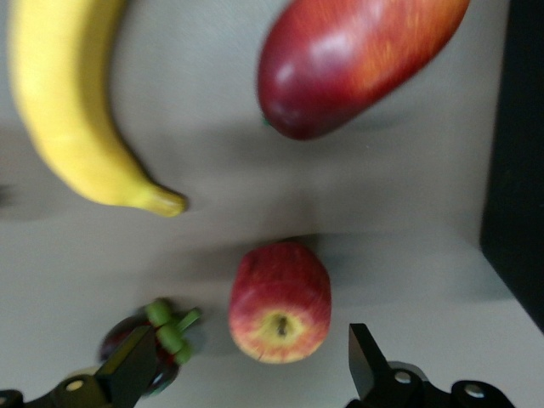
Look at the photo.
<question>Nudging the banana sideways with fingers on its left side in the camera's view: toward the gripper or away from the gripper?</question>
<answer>Toward the gripper.</answer>
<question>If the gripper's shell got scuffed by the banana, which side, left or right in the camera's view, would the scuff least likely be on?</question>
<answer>Right.</answer>
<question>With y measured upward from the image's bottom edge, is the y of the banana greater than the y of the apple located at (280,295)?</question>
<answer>Yes.</answer>
